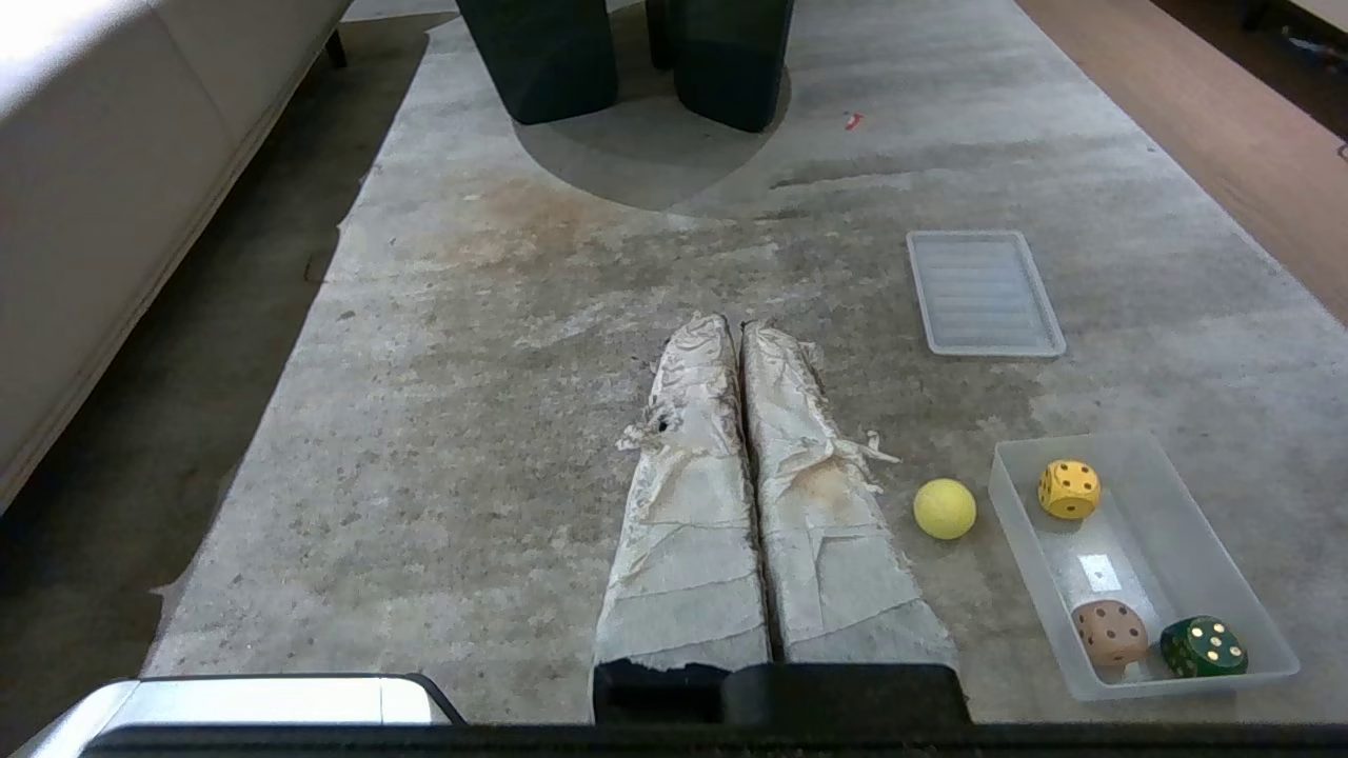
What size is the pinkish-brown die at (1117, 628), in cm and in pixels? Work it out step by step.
True span ≈ 6.0 cm
Opposite edges: (1081, 643), (1140, 620)
Span in pixels = √((1140 − 1081)² + (643 − 620)²) = 63 px
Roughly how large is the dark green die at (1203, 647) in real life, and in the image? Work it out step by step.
True span ≈ 5.4 cm
Opposite edges: (1200, 616), (1206, 676)
Span in pixels = √((1206 − 1200)² + (676 − 616)²) = 60 px
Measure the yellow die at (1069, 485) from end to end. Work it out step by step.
True span ≈ 6.7 cm
Opposite edges: (1064, 518), (1074, 460)
Span in pixels = √((1074 − 1064)² + (518 − 460)²) = 59 px
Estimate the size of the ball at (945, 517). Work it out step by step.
True span ≈ 6.7 cm
Opposite edges: (945, 478), (945, 539)
Span in pixels = 539 − 478 = 61 px
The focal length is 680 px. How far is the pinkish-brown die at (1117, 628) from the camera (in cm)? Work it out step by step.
Depth = focal length × true span ÷ span in pixels = 680 × 6.0 ÷ 63 = 64.8 cm
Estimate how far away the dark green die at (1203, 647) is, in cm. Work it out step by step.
Depth = focal length × true span ÷ span in pixels = 680 × 5.4 ÷ 60 = 61.2 cm
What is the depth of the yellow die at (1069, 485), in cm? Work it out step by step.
Depth = focal length × true span ÷ span in pixels = 680 × 6.7 ÷ 59 = 77.2 cm
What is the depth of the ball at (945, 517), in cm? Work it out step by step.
Depth = focal length × true span ÷ span in pixels = 680 × 6.7 ÷ 61 = 74.7 cm
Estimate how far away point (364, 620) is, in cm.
77.4
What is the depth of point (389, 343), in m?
1.06
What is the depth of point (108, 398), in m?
1.04
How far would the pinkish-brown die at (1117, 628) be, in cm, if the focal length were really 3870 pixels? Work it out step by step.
Depth = focal length × true span ÷ span in pixels = 3870 × 6.0 ÷ 63 = 368.6 cm
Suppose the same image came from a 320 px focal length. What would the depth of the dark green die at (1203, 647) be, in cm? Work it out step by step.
Depth = focal length × true span ÷ span in pixels = 320 × 5.4 ÷ 60 = 28.8 cm
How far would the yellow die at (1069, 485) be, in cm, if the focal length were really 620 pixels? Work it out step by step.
Depth = focal length × true span ÷ span in pixels = 620 × 6.7 ÷ 59 = 70.4 cm
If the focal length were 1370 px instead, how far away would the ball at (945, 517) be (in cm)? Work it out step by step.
Depth = focal length × true span ÷ span in pixels = 1370 × 6.7 ÷ 61 = 150.5 cm
